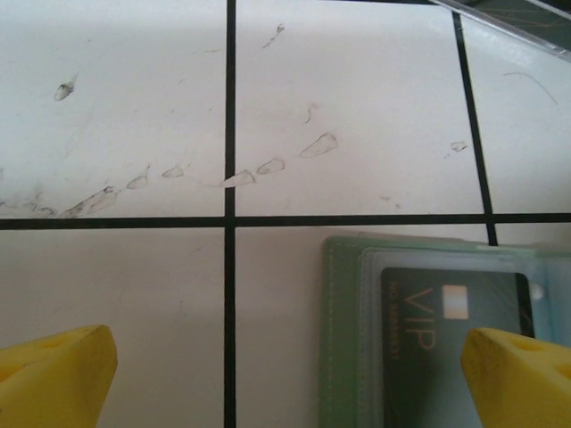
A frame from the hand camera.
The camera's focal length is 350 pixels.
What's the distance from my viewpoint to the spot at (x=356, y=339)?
4.7 in
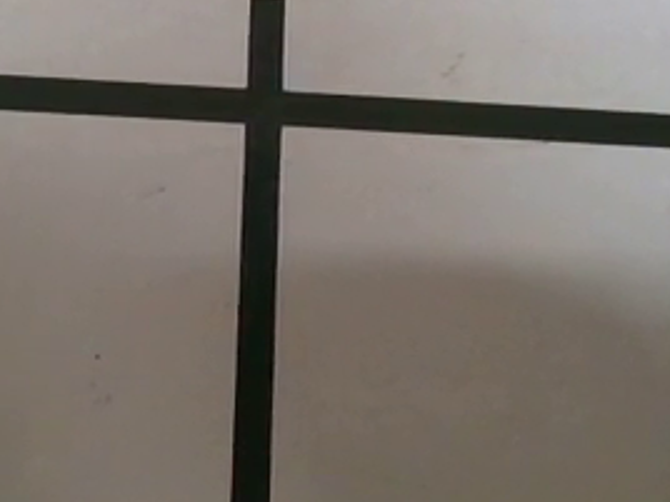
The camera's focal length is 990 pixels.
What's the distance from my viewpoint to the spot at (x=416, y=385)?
4.2 in
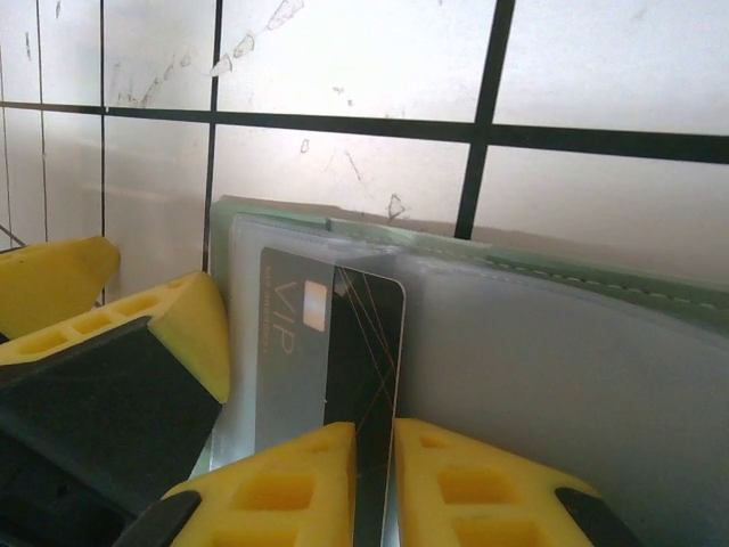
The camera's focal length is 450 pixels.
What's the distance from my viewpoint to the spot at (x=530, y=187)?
3.3 in
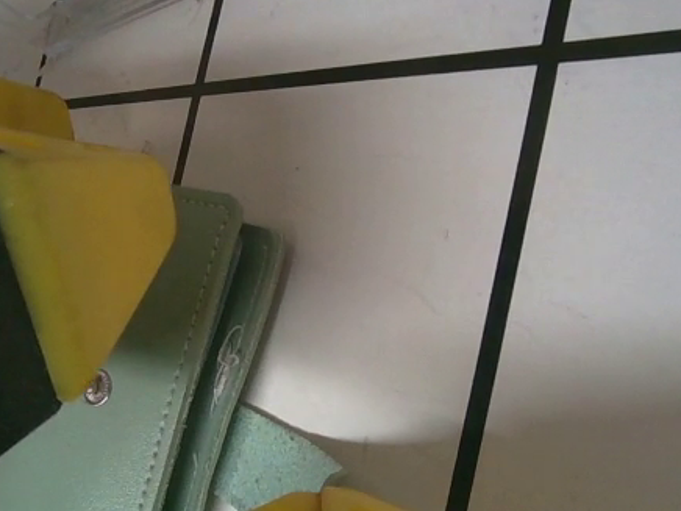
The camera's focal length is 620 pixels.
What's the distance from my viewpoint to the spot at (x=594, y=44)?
4.5 in
